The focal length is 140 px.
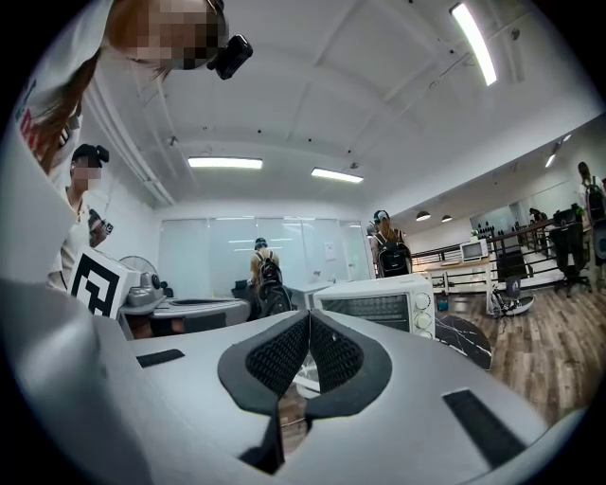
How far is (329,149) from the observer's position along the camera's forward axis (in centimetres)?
306.4

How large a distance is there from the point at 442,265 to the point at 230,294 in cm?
401.7

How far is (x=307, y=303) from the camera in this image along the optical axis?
2241 mm

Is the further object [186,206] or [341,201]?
[341,201]

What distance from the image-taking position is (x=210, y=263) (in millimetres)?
2548

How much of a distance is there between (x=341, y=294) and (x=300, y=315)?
43.4 cm

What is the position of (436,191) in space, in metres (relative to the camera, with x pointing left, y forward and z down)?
(-2.734, 2.409, -1.100)

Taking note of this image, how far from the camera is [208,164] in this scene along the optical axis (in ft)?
6.108

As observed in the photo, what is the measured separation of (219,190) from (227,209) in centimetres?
57.5

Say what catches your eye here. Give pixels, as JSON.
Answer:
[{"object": "oven", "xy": [377, 303]}]

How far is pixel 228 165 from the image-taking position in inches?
79.33

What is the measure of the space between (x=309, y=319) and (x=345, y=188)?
173.58 inches

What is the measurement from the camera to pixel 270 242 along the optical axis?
10.460ft

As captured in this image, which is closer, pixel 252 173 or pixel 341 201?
pixel 252 173

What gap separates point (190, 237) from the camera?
98.93 inches

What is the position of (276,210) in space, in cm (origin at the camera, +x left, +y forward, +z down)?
(83.4, 343.9, -78.6)

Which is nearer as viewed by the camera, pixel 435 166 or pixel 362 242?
pixel 435 166

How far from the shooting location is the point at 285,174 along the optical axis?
11.218 feet
